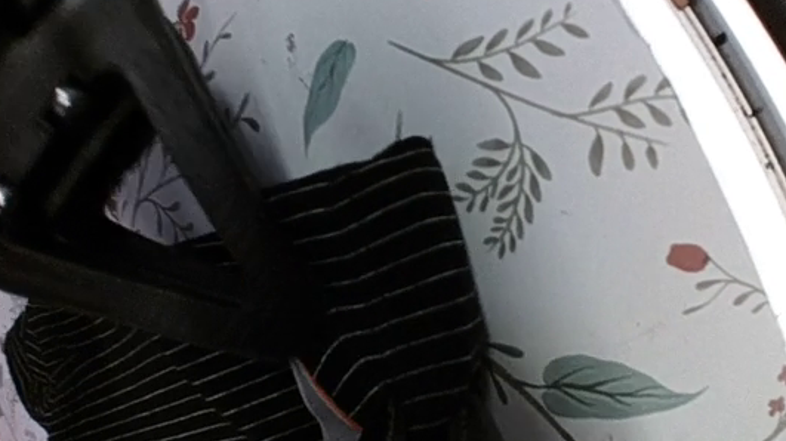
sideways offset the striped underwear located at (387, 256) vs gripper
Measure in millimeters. left: 9
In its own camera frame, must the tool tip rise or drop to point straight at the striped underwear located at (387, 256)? up
